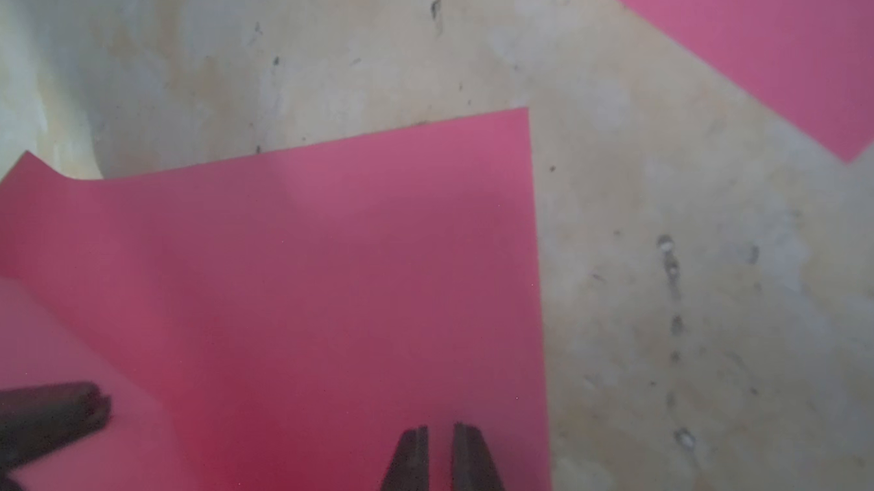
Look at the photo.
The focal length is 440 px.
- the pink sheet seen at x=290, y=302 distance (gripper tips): 52 millimeters
